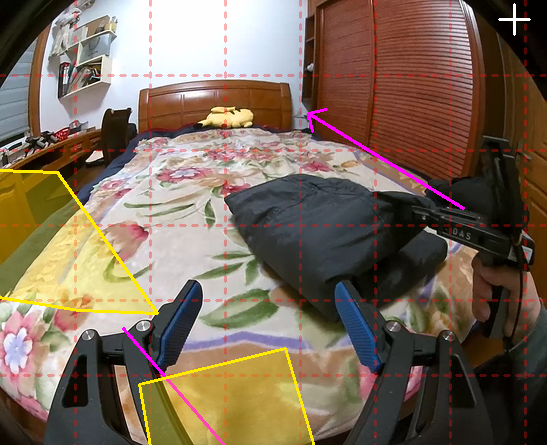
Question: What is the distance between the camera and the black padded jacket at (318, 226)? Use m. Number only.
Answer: 0.237

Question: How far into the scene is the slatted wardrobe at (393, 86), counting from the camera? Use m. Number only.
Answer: 0.793

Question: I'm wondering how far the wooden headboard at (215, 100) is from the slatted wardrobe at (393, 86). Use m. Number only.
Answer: 1.429

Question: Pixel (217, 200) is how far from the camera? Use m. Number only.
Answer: 0.520

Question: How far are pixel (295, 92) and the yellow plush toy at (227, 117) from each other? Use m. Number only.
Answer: 0.843

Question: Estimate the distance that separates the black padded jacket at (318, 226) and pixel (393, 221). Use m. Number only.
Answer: 0.088

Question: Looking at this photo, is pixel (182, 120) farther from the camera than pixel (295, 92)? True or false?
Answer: false

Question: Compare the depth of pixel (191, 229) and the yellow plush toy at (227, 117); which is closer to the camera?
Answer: pixel (191, 229)

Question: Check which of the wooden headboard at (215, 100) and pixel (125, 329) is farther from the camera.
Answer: wooden headboard at (215, 100)

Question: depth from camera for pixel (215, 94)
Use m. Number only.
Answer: 1.559

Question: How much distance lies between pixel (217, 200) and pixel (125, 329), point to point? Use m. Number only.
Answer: 0.385

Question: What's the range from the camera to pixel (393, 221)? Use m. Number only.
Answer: 0.208

